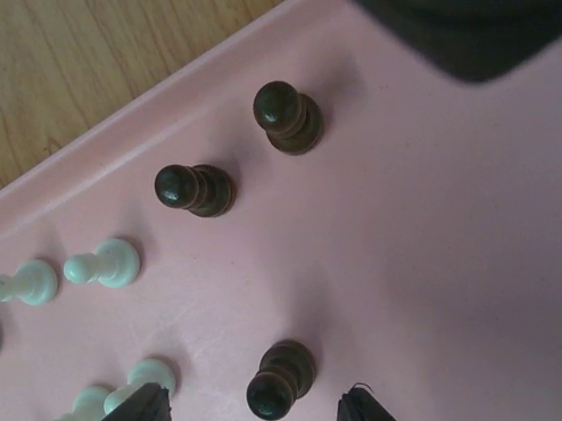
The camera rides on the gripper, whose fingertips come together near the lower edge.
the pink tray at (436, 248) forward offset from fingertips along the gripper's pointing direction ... 0.035m
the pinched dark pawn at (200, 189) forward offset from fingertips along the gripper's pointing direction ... 0.039m
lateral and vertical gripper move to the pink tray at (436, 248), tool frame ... 0.046m right; 0.022m up
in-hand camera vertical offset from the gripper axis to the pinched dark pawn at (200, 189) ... 0.036m up
